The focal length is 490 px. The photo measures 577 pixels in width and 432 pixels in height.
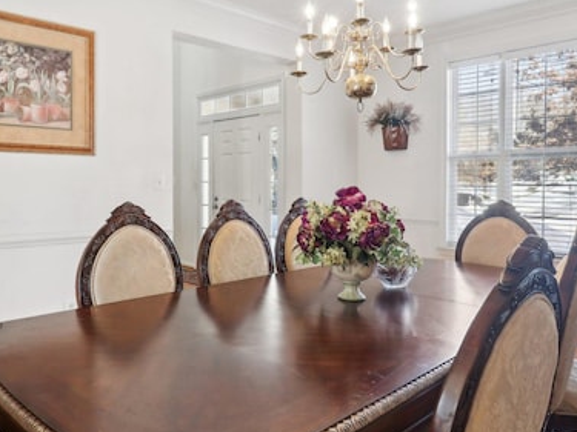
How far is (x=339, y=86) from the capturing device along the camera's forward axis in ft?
16.6

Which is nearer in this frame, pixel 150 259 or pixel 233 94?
pixel 150 259

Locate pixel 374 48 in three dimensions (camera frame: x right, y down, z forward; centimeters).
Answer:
(38, -76, 227)

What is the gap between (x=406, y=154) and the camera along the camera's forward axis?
4961 millimetres

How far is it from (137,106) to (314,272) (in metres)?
1.85

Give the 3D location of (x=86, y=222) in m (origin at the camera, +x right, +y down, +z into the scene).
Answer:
(-1.35, 0.04, 3.19)

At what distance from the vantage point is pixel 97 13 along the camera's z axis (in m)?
3.19

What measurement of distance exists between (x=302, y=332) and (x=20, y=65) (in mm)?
2478

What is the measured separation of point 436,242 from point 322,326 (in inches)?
137

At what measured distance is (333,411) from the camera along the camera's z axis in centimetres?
97

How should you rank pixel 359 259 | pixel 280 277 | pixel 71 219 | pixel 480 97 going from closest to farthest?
pixel 359 259 < pixel 280 277 < pixel 71 219 < pixel 480 97

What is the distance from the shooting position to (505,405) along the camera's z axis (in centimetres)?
87

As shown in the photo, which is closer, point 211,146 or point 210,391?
point 210,391

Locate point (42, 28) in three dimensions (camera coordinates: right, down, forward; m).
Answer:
(-1.53, -1.16, 2.91)

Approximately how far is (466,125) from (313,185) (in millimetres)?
1479

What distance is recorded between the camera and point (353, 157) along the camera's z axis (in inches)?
207

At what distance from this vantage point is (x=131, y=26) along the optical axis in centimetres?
336

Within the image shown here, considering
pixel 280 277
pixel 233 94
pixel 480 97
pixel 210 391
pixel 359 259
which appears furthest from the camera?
pixel 233 94

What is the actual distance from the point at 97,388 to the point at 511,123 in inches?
164

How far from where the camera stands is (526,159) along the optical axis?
428 centimetres

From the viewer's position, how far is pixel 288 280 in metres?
2.27

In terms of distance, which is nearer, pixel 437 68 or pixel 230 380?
pixel 230 380

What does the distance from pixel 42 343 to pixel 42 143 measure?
199 cm
